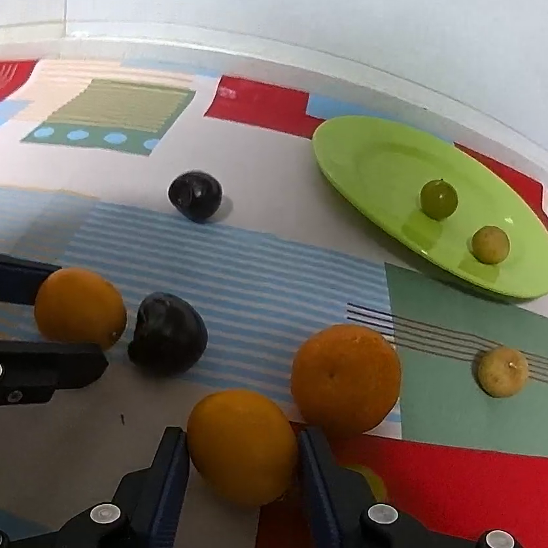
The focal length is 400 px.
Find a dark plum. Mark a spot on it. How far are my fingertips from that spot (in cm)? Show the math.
Where the fingertips would meet: pixel (246, 440), depth ≈ 12.9 cm
Dark plum: pixel (167, 330), depth ≈ 13.8 cm
Ahead = object depth - fingertip depth = 13.8 - 12.9 = 0.9 cm
Right of the fingertips ≈ -2.7 cm
Down from the fingertips ≈ -3.6 cm
Straight-line distance = √(ahead² + right² + down²) = √(0.9² + (-2.7)² + (-3.6)²) = 4.6 cm
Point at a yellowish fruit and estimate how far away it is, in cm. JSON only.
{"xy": [490, 244], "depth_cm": 22.0}
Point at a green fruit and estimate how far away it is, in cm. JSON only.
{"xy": [439, 198], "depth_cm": 24.3}
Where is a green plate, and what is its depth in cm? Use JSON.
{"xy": [380, 167], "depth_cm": 28.6}
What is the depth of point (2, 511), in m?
0.109
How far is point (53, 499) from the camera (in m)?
0.116
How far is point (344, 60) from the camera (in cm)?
32.1
